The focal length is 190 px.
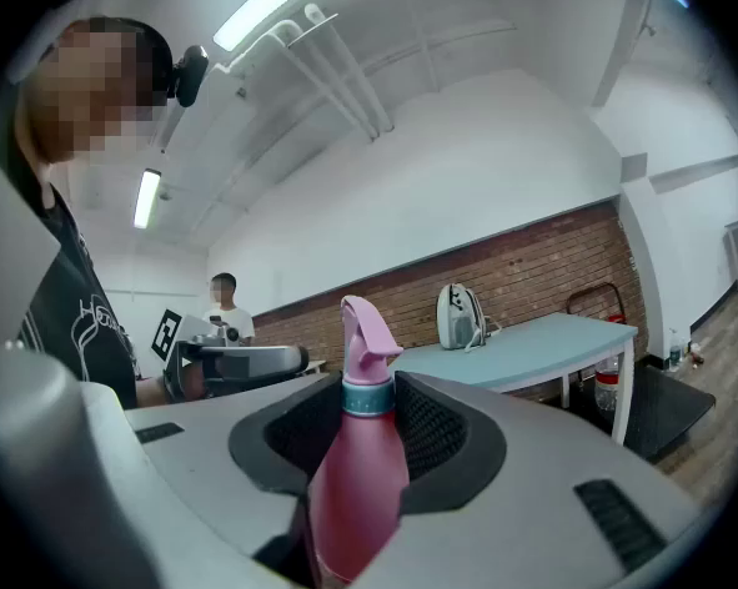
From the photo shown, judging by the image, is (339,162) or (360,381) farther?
(339,162)

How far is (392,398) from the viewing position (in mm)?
109

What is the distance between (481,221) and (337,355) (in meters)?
1.75

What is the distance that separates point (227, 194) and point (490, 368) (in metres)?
3.42

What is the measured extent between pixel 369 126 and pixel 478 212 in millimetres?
1320

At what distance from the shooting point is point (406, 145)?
1447 millimetres

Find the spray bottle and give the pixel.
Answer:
(350,504)

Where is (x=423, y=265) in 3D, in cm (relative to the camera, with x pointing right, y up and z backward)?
(45.8, 24.3, -152.1)

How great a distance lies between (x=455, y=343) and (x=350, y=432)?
45.92 inches

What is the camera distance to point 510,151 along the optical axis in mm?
1062

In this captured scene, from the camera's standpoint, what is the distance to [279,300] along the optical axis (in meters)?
2.10

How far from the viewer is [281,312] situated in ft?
7.38

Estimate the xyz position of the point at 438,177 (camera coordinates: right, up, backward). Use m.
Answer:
(0.575, 0.953, -1.331)

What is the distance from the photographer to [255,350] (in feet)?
0.51

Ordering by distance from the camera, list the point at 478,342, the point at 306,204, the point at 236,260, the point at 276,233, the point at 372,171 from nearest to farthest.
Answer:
the point at 478,342 < the point at 372,171 < the point at 306,204 < the point at 276,233 < the point at 236,260

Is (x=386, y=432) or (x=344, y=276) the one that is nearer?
(x=386, y=432)

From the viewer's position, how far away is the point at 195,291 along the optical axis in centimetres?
288.5

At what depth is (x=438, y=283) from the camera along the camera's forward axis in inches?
57.73
